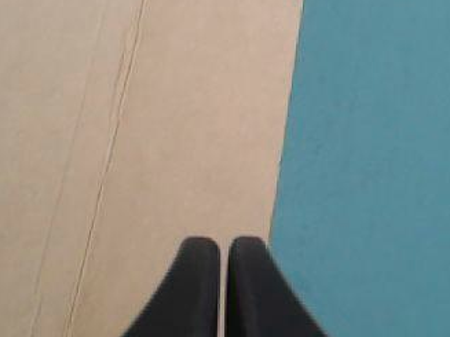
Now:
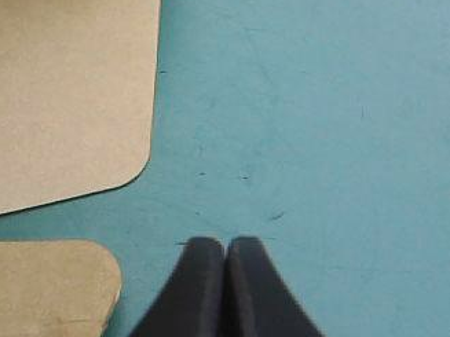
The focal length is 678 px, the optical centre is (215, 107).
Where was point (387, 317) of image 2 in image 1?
out of view
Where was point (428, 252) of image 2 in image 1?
out of view
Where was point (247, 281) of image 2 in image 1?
on the gripper
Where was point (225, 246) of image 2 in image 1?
on the gripper
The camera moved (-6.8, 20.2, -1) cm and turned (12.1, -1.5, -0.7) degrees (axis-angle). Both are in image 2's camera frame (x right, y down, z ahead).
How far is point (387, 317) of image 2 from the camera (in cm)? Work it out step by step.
Match in image 1: out of view, so can't triangulate
Estimated depth ≈ 28.8 cm
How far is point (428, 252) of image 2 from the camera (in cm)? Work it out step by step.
Match in image 1: out of view, so can't triangulate
Estimated depth ≈ 30.5 cm
